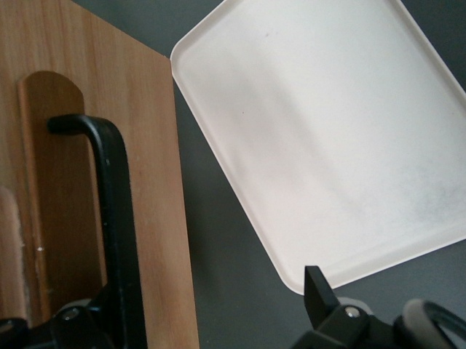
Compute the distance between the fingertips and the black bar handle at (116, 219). Around 6.5 cm
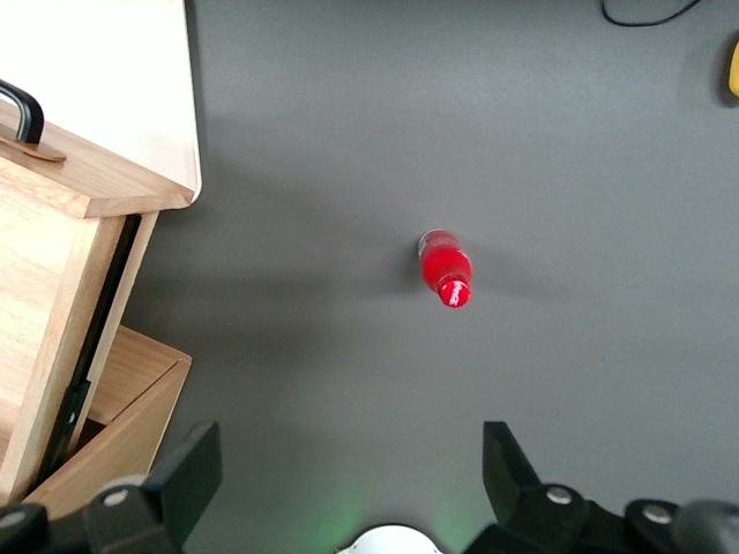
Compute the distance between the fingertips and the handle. Around 31.3 cm
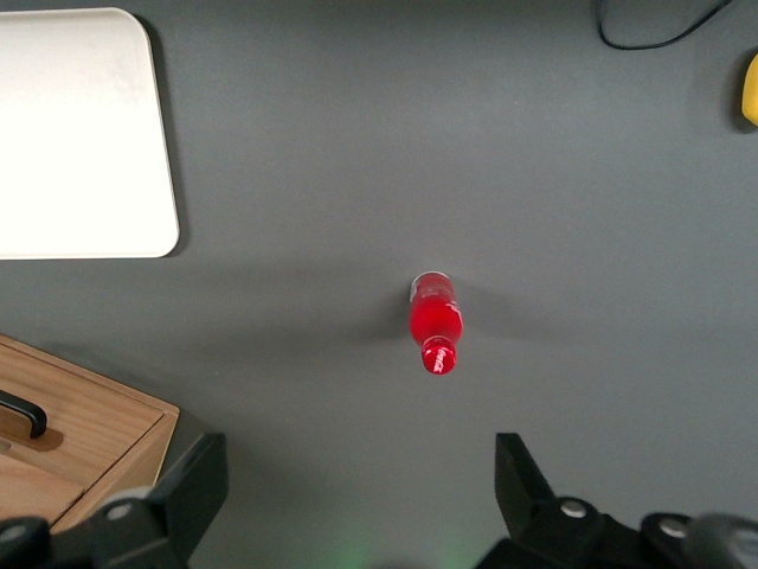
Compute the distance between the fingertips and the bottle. Around 26.8 cm
